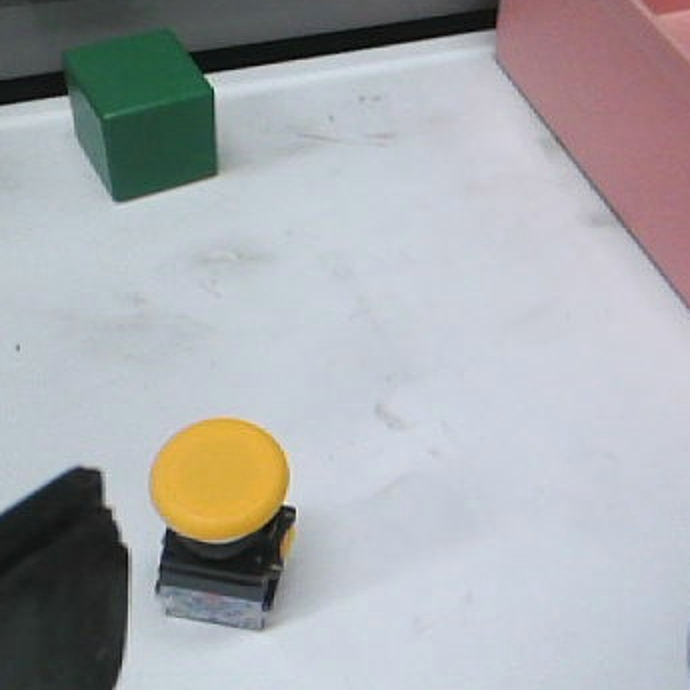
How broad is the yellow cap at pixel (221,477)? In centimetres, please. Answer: My estimate is 3.7 cm.
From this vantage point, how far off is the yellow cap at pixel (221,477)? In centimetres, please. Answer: Maybe 27.1 cm.
